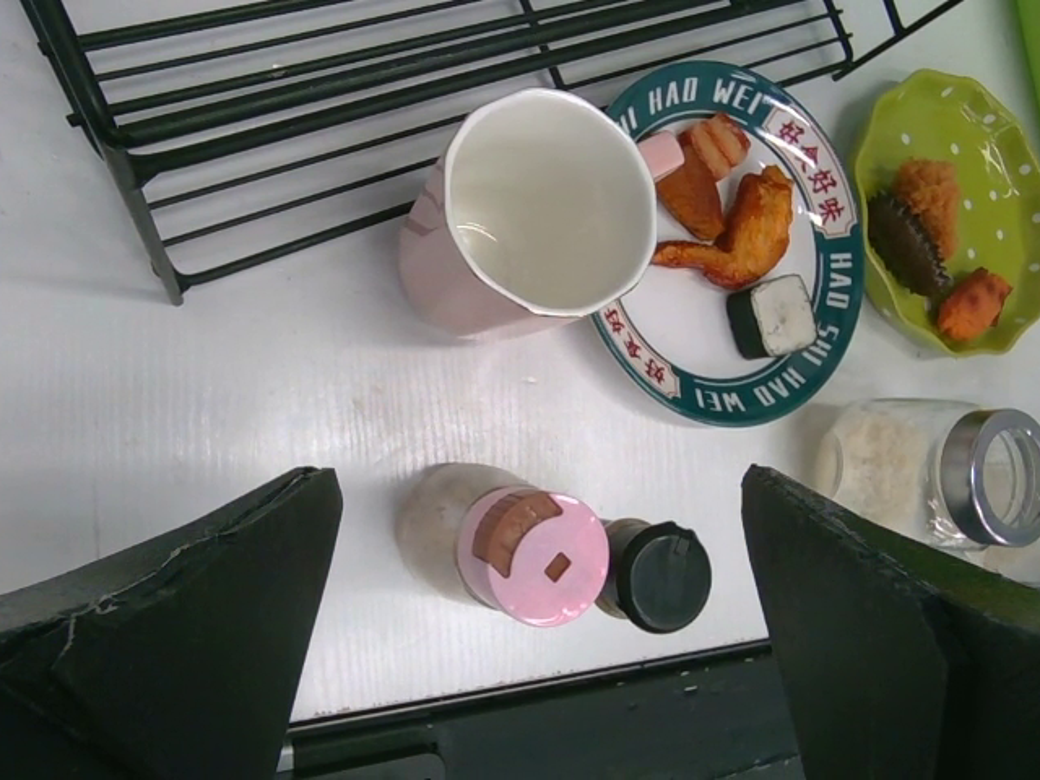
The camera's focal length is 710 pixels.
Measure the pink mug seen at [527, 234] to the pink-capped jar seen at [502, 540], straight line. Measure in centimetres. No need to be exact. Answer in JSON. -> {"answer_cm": 15}
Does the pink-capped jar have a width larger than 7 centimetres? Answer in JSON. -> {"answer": false}
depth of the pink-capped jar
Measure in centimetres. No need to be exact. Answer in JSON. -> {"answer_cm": 24}
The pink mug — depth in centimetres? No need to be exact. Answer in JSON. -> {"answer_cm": 32}
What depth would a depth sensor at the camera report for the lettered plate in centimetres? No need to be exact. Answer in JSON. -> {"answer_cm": 39}
